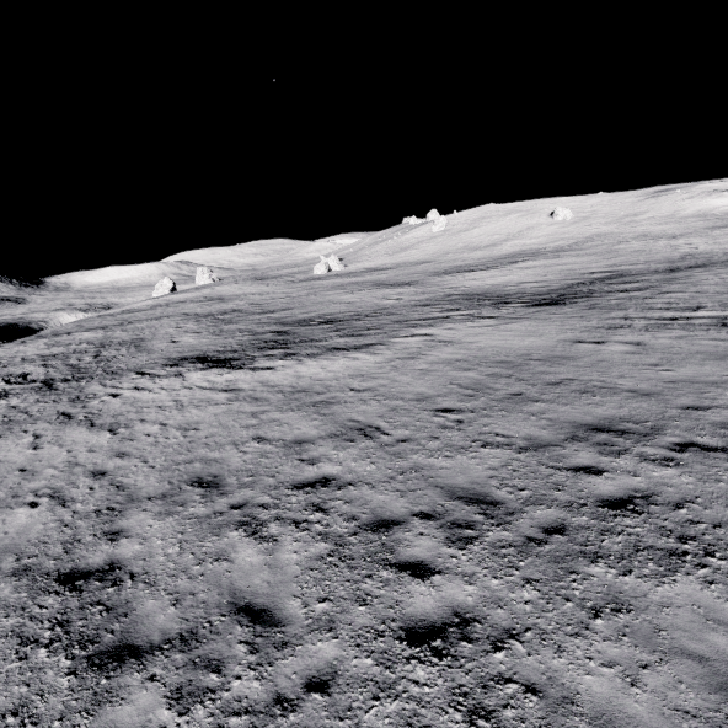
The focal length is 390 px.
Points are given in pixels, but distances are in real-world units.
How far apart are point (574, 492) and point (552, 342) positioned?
34.3 feet

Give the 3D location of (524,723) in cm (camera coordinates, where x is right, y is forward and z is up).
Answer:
(157, 382, -354)

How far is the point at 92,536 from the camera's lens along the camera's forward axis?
7.44 meters

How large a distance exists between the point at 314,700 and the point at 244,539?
3164mm

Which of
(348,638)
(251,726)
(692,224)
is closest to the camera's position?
(251,726)

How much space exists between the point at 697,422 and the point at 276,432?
401 inches

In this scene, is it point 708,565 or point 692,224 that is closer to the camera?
point 708,565

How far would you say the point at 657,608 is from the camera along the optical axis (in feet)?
15.8

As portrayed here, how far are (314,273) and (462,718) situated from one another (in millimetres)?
73550

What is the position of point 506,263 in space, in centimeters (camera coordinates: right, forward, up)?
(1713, 4845, 1208)

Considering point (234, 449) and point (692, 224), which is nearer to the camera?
point (234, 449)

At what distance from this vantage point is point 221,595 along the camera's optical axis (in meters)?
5.73

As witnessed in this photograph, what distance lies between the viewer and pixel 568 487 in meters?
7.24

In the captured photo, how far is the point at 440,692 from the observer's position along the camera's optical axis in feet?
13.6

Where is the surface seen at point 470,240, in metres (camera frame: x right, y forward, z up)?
(19.56, 73.91, 22.76)

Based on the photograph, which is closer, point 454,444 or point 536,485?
point 536,485

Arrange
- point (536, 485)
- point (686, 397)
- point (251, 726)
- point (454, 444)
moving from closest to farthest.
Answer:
point (251, 726), point (536, 485), point (454, 444), point (686, 397)

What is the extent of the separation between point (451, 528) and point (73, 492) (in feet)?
29.0

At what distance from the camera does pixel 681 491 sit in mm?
6797

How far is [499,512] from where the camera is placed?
6.81m

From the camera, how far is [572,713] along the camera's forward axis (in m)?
3.86

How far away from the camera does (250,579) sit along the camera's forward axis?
5968 millimetres

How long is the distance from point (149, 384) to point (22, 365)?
1523 cm
